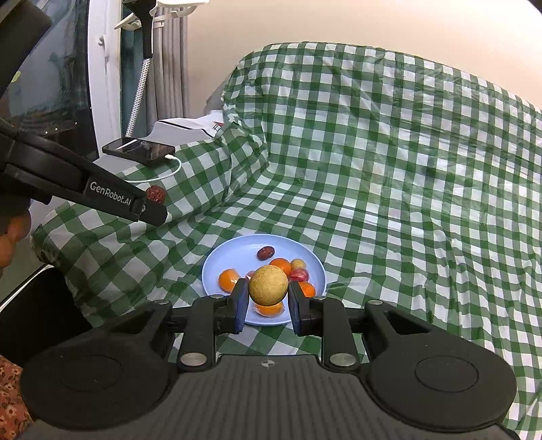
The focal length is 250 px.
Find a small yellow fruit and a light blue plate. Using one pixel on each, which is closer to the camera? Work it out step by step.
Small yellow fruit: at (268, 286), depth ≈ 12.8 cm
Light blue plate: at (236, 254), depth ≈ 44.8 cm
Comparison: 12.8 < 44.8
Answer: small yellow fruit
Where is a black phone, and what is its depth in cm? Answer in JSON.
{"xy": [144, 152], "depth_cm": 42.8}
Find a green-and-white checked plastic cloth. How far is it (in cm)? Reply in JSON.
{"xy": [401, 167], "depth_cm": 60.0}
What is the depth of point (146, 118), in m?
0.846
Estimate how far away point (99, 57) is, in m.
0.729
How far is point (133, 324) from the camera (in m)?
0.074
